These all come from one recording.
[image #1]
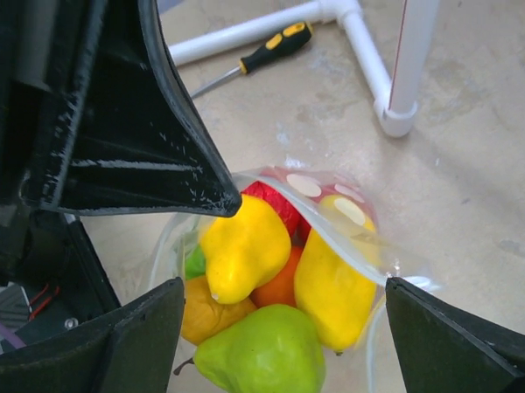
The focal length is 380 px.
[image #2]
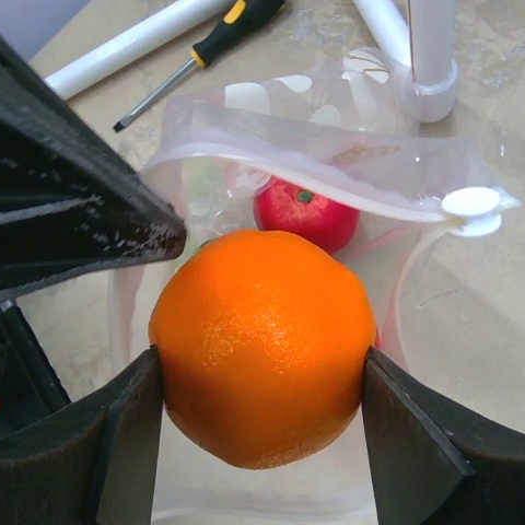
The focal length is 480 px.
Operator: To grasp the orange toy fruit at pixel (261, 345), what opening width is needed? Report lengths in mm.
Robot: 66
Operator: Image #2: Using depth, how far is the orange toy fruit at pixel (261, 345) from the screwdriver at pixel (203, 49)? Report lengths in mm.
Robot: 368
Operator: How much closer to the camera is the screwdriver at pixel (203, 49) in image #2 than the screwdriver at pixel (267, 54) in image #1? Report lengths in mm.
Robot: 63
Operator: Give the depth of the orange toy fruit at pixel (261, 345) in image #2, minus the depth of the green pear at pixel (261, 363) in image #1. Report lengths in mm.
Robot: -113
